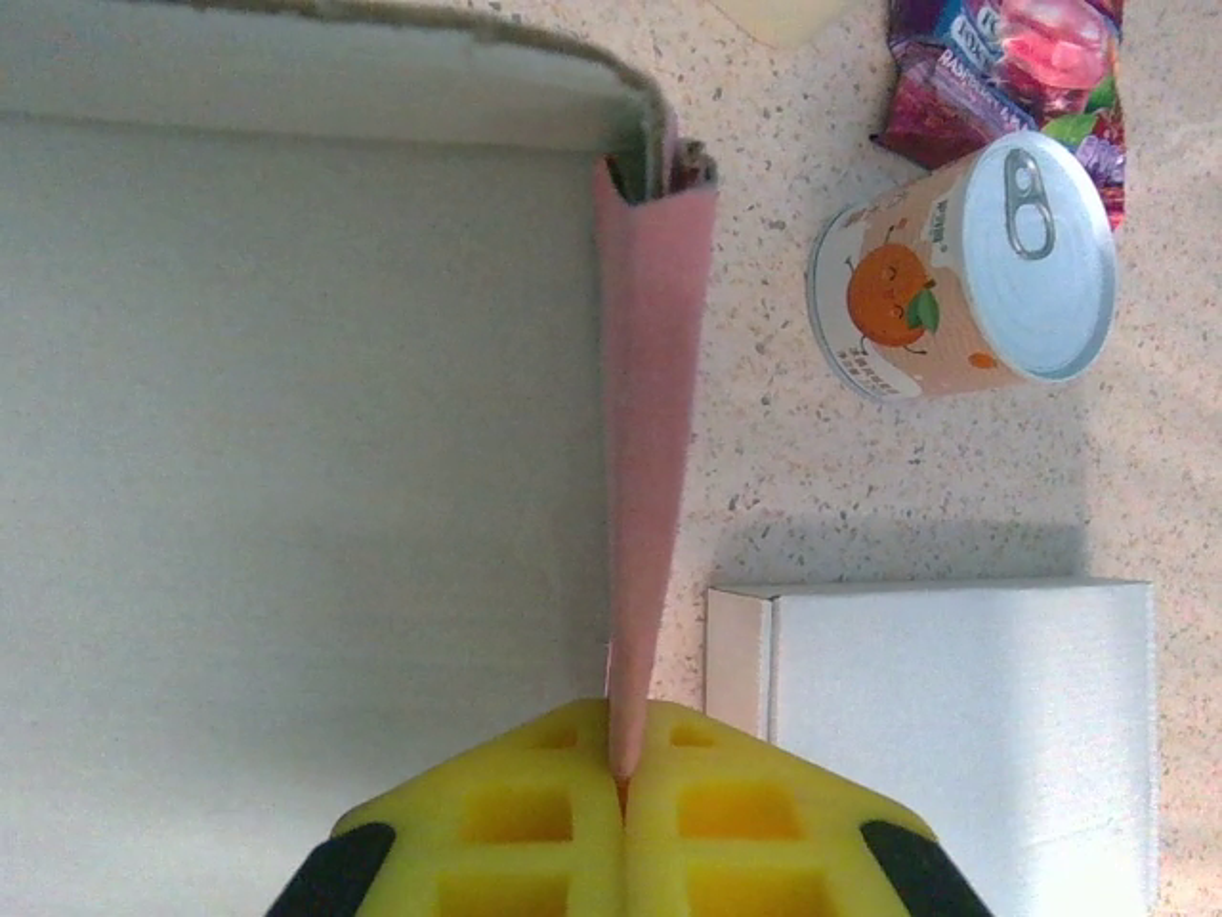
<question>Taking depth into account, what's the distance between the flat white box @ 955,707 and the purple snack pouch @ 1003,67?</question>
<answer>about 9.2 inches</answer>
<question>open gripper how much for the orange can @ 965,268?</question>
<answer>about 2.7 inches</answer>
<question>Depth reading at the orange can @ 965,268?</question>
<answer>about 8.2 inches</answer>
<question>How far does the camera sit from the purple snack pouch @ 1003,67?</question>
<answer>about 11.0 inches</answer>
